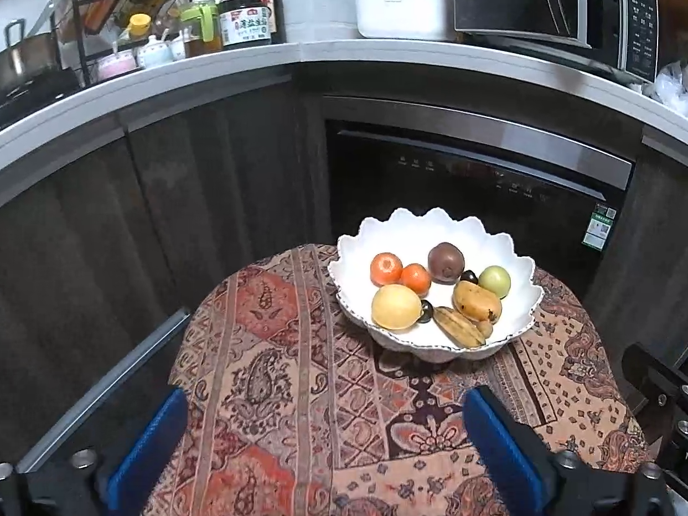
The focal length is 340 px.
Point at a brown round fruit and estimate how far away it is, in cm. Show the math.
Pixel: (444, 258)
Edge pixels: (446, 242), (446, 283)
Apparent span = 283 - 242 = 41 px
True span ≈ 5.9 cm
Depth = focal length * true span / apparent span = 340 * 5.9 / 41 = 48.9 cm
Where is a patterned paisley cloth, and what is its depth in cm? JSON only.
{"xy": [324, 493], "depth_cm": 28.1}
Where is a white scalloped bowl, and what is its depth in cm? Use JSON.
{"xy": [407, 236], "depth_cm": 52.7}
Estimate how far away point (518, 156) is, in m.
0.48
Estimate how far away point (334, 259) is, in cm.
55.8
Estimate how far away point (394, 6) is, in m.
0.58
